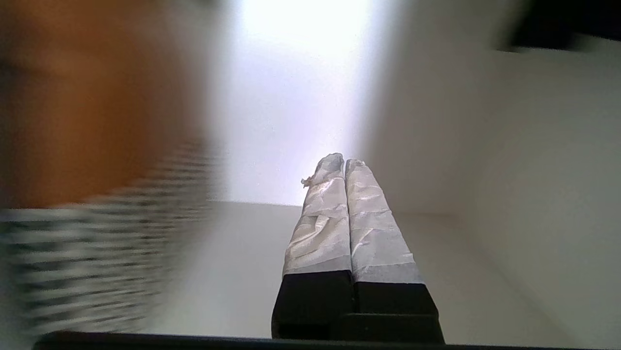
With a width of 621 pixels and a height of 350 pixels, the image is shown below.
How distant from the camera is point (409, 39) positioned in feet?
2.472
